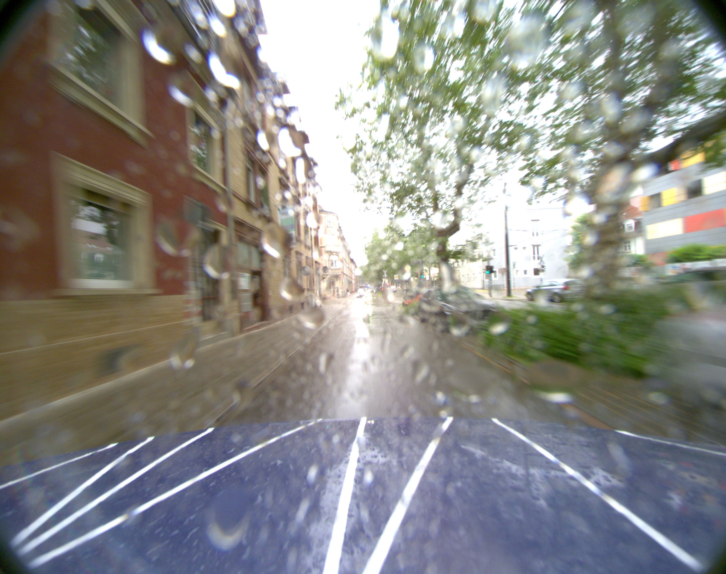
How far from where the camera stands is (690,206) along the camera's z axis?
21.8 m

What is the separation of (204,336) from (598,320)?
9.18m

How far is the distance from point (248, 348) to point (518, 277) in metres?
42.1

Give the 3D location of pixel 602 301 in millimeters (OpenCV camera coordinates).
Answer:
(4377, 216, 4694)

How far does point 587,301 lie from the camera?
483cm

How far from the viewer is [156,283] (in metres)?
5.36

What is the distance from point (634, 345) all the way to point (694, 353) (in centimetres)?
61

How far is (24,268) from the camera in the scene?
333 centimetres

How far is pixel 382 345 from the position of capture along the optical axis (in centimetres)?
866

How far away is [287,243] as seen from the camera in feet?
41.6

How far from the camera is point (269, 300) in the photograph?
37.2 feet

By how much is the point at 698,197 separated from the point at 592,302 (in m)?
30.9

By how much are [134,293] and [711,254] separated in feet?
116

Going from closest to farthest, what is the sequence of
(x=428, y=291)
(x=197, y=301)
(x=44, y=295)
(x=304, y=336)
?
1. (x=44, y=295)
2. (x=197, y=301)
3. (x=304, y=336)
4. (x=428, y=291)

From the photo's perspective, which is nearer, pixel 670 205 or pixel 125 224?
pixel 125 224

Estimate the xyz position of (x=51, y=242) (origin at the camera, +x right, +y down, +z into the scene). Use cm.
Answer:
(-443, -66, 360)

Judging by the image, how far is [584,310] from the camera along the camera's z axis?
4918mm

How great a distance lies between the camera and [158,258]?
5.46 meters

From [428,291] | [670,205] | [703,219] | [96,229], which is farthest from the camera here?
[428,291]

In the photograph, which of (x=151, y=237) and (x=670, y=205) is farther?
(x=670, y=205)

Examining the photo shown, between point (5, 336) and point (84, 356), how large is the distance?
3.08 feet

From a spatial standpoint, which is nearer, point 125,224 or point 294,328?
point 125,224

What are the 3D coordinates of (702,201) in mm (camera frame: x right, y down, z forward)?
(28885, -7514, 21760)
